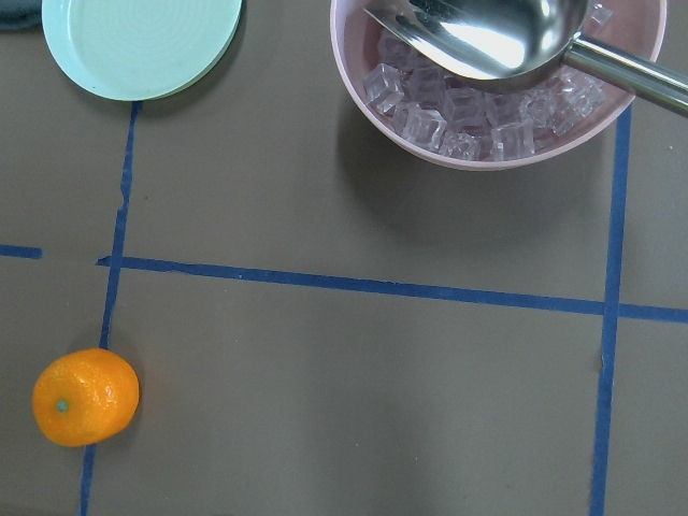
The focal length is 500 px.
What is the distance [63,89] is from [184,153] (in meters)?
0.134

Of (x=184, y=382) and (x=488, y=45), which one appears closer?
(x=488, y=45)

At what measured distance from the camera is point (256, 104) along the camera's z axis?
1.387 ft

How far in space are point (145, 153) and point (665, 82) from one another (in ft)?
1.264

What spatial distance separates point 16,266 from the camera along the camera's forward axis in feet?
1.456

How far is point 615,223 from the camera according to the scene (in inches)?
14.76

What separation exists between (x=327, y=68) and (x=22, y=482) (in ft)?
1.447

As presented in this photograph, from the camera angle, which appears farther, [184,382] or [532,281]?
[184,382]

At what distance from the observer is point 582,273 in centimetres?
37.6

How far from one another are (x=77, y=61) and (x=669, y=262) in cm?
51.5

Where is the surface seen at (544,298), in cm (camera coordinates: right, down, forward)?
(15.1, 3.2, 37.8)

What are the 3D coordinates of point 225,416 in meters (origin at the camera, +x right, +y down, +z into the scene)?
(-0.098, 0.131, 0.406)

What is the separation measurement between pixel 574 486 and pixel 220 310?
30.4 centimetres

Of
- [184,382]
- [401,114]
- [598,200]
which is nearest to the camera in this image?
[401,114]

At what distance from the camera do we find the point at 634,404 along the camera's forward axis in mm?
364

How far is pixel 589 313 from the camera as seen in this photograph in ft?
1.223

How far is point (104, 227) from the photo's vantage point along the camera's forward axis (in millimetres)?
434

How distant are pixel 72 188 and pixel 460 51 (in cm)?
34.7

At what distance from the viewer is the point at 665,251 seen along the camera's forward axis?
14.50 inches

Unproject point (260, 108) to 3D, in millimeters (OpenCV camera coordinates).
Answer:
(-72, -126, 422)

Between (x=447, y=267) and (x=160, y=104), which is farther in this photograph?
(x=160, y=104)

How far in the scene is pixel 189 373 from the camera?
1.356 feet

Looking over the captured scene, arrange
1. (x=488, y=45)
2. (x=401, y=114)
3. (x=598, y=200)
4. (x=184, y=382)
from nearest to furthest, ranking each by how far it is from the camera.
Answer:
(x=488, y=45) < (x=401, y=114) < (x=598, y=200) < (x=184, y=382)
